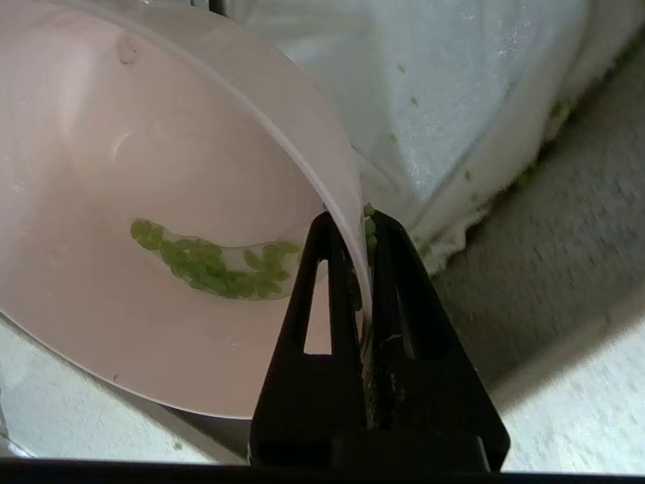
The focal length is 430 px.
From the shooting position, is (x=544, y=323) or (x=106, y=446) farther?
(x=106, y=446)

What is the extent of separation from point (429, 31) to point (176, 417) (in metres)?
0.350

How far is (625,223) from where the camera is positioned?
8.00 inches

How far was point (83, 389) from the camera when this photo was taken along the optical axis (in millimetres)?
343

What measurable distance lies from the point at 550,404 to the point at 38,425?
43.4 centimetres

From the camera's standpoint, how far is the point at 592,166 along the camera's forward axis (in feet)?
0.848

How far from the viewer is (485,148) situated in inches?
13.45

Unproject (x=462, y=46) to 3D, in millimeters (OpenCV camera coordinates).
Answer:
(100, -139, 311)

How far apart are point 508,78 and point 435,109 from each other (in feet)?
0.177

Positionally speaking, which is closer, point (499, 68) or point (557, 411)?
point (557, 411)

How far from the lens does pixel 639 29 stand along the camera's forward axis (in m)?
0.282

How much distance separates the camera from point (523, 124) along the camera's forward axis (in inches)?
12.74

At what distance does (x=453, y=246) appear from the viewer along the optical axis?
1.277 ft

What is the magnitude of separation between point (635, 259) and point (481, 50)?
0.191 metres

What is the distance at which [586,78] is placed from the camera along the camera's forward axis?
0.304 meters

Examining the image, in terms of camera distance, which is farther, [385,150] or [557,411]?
[385,150]

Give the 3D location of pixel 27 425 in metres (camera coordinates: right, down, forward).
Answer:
(-0.284, 0.176, 0.412)
